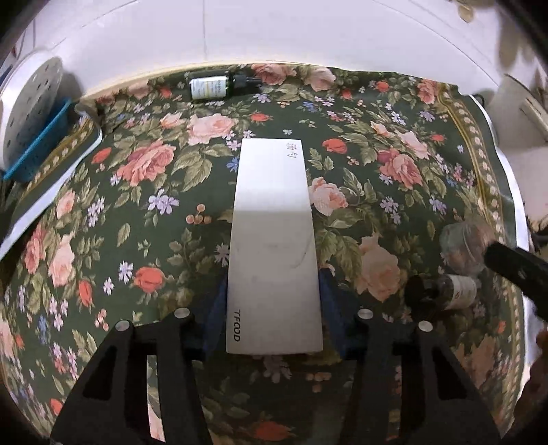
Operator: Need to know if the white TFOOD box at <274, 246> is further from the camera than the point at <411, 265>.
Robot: No.
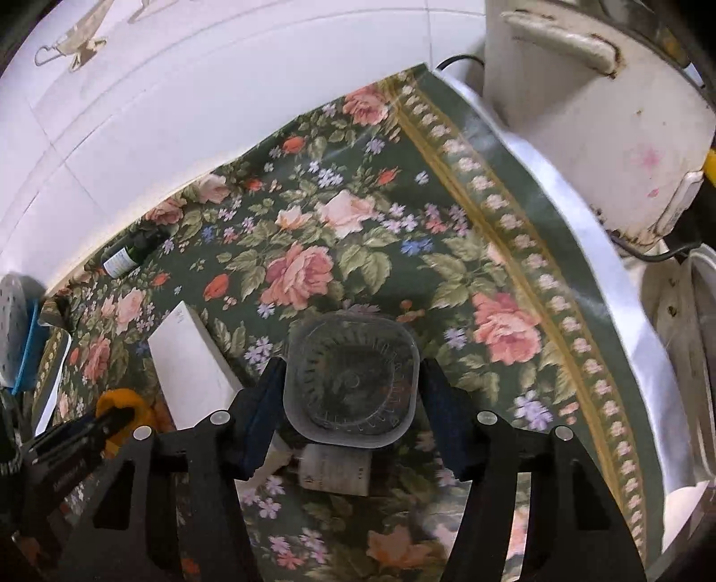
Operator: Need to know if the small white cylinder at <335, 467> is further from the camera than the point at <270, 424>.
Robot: Yes.
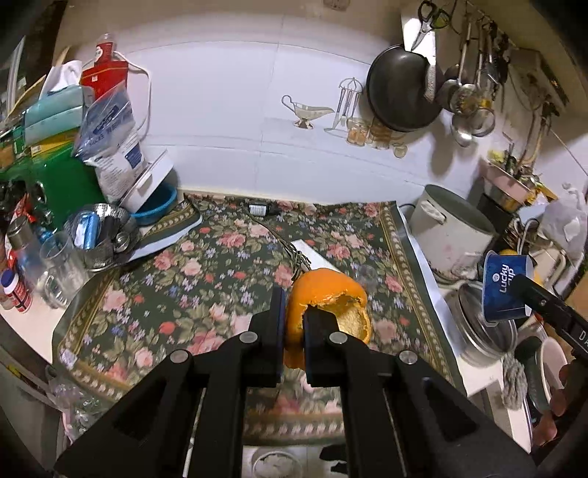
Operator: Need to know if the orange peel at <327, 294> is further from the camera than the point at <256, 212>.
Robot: No.
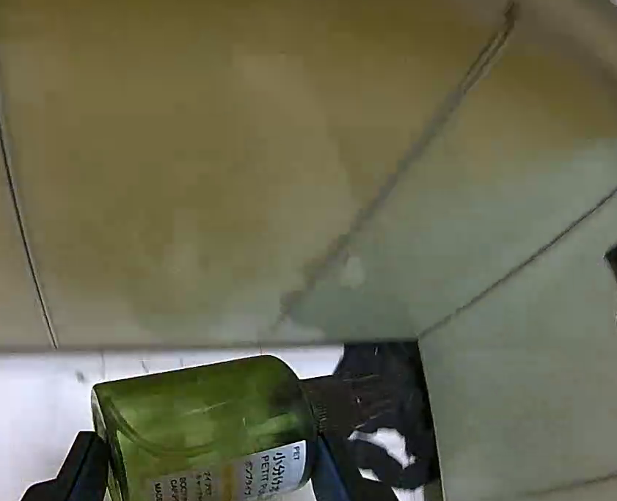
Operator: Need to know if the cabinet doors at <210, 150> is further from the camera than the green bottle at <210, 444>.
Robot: Yes.
